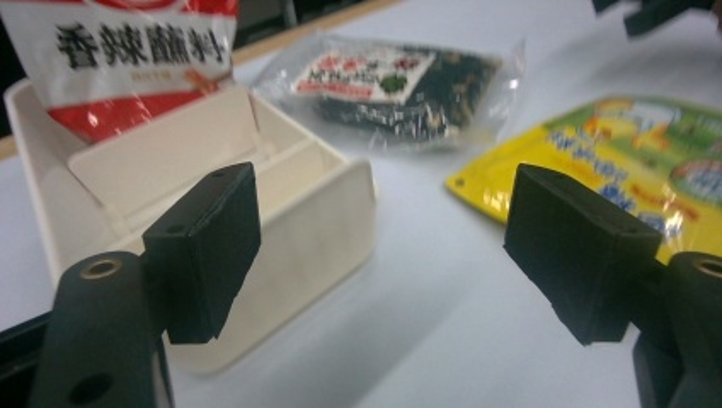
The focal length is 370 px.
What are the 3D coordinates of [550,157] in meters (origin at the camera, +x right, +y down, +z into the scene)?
(0.135, -0.034, 0.263)

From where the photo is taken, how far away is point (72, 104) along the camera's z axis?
0.236 meters

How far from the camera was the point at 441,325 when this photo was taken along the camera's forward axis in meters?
0.200

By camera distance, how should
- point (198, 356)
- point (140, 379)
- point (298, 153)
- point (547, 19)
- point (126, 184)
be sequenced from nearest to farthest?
point (140, 379) < point (198, 356) < point (298, 153) < point (126, 184) < point (547, 19)

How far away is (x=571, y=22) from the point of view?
0.478m

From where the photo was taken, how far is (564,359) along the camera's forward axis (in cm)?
18.2

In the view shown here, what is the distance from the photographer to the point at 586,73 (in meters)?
0.378

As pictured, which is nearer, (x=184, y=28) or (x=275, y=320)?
(x=275, y=320)

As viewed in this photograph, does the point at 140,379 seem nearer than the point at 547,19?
Yes

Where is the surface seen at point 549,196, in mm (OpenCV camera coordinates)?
(45, -2, 89)

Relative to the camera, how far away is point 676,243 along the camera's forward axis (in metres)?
0.213

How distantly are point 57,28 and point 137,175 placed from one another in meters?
0.098

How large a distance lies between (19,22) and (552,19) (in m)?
0.552

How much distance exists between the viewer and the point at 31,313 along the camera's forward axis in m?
0.226

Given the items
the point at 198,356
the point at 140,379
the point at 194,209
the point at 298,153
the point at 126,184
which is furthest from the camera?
the point at 126,184

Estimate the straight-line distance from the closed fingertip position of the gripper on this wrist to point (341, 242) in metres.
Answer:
0.093

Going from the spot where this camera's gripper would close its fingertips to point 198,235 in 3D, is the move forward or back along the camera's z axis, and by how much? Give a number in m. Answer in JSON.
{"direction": "back", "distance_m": 0.036}

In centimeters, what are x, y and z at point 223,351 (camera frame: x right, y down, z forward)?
(-6.8, 7.3, 18.3)

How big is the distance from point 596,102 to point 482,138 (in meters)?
0.102

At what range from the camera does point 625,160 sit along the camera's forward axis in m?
0.260

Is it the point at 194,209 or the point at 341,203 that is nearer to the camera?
the point at 194,209

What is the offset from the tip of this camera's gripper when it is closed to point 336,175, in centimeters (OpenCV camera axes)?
(-1.5, -0.8, 5.2)

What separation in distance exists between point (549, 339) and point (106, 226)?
27.7 centimetres

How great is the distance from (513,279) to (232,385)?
0.538 feet

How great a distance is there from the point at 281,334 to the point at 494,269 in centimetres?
12.9

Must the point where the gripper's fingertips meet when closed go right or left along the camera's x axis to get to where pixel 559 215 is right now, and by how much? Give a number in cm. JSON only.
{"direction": "right", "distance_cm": 4.1}

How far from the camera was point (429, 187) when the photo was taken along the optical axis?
0.909 ft
